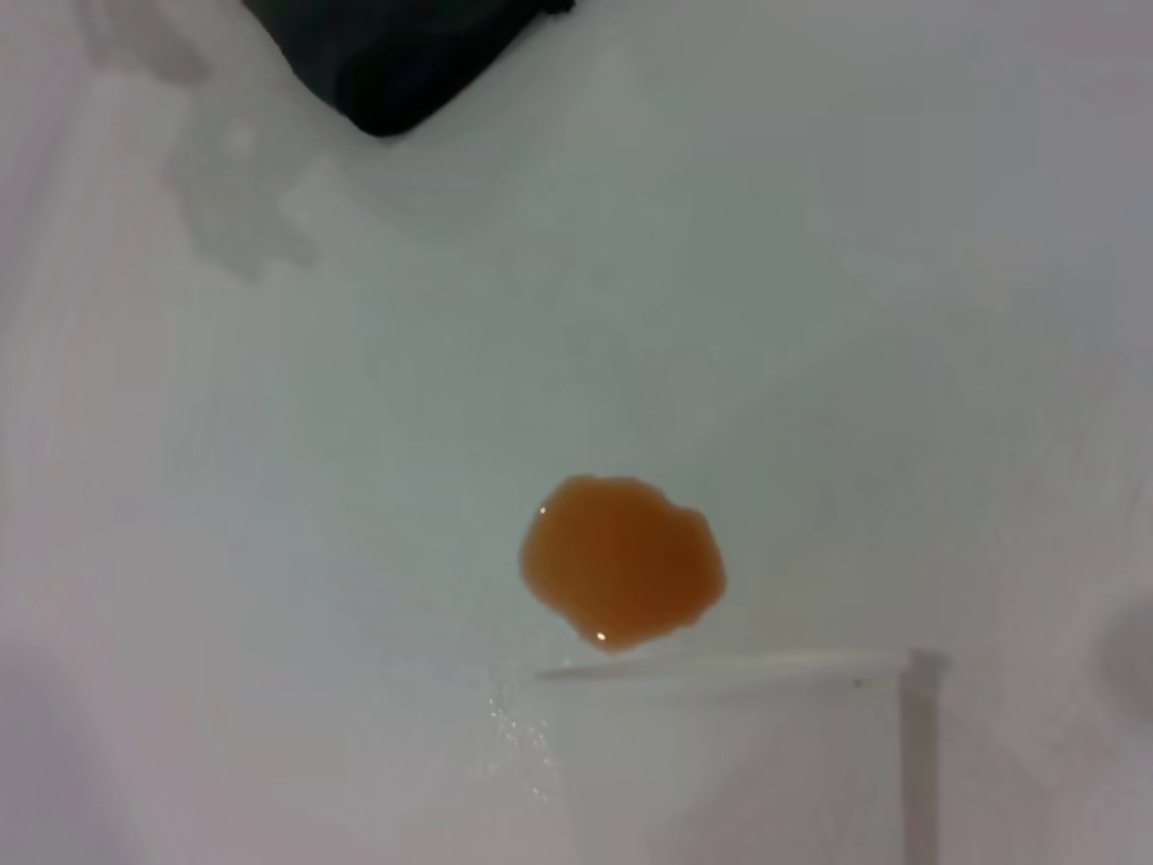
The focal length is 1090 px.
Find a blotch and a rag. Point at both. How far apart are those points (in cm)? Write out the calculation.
Blotch: at (620, 559), depth ≈ 26.3 cm
Rag: at (406, 53), depth ≈ 28.6 cm
Gap in the image plane ≈ 14.1 cm
Depth gap = 28.6 − 26.3 = 2.3 cm
Total distance = √(gap in the image plane² + depth gap²) = √(14.1² + 2.3²) = 14.3 cm
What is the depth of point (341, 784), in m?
0.263
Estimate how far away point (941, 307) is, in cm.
26.8
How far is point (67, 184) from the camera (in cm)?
32.1
